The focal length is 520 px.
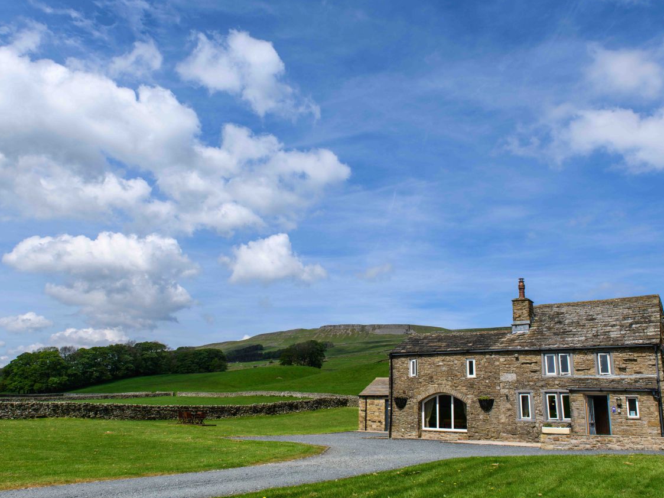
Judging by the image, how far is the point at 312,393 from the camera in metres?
71.4

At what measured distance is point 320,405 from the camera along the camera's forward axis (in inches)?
2309

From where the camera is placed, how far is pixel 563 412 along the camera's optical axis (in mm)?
30307

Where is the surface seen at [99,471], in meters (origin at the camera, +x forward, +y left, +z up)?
(16.57, 7.38, -7.07)

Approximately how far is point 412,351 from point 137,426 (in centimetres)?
1940

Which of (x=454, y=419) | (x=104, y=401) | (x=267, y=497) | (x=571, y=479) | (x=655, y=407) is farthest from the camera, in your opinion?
(x=104, y=401)

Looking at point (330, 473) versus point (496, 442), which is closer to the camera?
point (330, 473)

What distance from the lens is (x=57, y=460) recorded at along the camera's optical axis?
18.7 meters

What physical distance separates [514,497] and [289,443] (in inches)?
618

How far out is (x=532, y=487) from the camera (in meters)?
13.5

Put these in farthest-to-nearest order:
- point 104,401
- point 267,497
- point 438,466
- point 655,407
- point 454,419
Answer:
point 104,401
point 454,419
point 655,407
point 438,466
point 267,497

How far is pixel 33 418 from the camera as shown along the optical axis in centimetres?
3762

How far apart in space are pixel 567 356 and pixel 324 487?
2264 centimetres

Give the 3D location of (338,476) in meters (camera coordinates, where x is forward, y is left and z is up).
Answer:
(15.37, -0.19, -6.75)

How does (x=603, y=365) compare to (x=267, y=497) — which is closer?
(x=267, y=497)

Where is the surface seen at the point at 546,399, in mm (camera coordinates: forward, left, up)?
(30927, -12837, -9027)

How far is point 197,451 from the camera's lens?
22.7 m

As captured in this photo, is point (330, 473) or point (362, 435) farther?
point (362, 435)

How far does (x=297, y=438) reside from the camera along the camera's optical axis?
31268mm

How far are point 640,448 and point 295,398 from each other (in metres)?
51.6

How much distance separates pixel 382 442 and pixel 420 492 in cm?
1814

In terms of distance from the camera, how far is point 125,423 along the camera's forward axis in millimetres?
38428

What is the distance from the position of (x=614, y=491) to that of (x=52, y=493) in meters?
14.1
